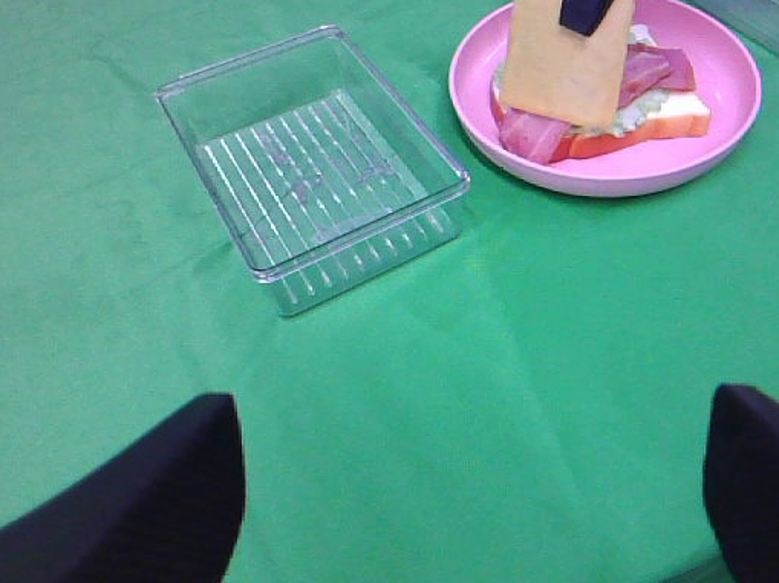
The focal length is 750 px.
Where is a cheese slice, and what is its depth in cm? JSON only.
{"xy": [560, 74], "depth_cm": 47.8}
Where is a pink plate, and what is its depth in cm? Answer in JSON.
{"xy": [643, 169], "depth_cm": 49.6}
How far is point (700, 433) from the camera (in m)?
0.382
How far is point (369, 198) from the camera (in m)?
0.493
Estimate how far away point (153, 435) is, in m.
0.101
